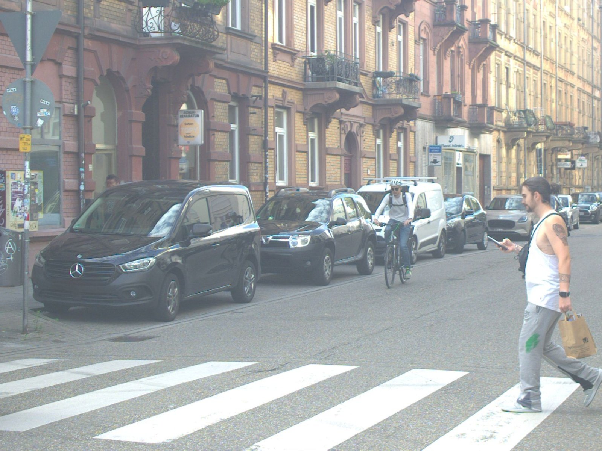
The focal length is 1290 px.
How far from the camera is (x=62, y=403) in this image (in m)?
9.67

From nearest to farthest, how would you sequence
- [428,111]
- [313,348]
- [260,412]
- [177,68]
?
[260,412] < [313,348] < [177,68] < [428,111]

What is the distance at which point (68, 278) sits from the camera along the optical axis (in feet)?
53.7

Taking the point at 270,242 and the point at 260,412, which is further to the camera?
the point at 270,242

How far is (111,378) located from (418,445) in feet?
12.2

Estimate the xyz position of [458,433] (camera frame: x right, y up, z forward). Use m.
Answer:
(1.05, -1.37, 8.60)

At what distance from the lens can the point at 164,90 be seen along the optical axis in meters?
26.6

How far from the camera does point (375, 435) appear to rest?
841 centimetres

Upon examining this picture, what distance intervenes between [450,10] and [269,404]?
41.1 metres

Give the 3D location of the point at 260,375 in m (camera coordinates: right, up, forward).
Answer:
(-0.36, -1.30, 11.24)

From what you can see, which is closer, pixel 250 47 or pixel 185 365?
pixel 185 365

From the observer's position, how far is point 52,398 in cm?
990

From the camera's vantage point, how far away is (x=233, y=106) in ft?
99.5

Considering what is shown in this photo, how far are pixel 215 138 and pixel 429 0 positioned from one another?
52.1 feet

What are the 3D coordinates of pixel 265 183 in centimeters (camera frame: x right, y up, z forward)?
(-88, 105, 3214)

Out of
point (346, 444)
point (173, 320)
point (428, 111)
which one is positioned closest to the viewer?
point (346, 444)

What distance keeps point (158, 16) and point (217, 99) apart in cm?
301

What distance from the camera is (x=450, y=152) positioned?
1831 inches

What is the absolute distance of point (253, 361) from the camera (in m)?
12.4

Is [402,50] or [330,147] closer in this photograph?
[330,147]

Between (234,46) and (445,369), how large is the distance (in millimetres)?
19573

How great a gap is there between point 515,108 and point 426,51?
1631 centimetres

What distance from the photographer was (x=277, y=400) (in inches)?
387
